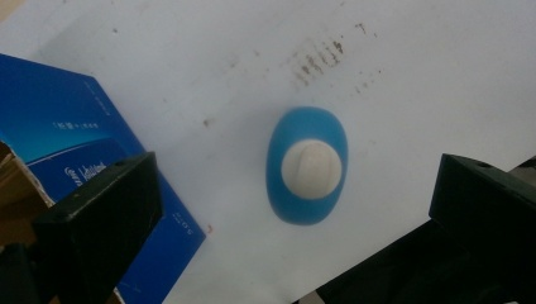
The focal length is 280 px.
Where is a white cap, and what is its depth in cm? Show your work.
Location: (311, 167)
Edges: (312, 139), (312, 199)
Size in the image = 199 - 139 = 60 px
Actual size: about 3.2 cm
Depth = focal length * actual size / size in the image = 280 * 3.2 / 60 = 14.9 cm
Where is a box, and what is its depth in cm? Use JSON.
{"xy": [66, 133], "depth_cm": 23.9}
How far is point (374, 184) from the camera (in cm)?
33.7
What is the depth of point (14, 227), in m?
0.250
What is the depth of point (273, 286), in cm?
36.1
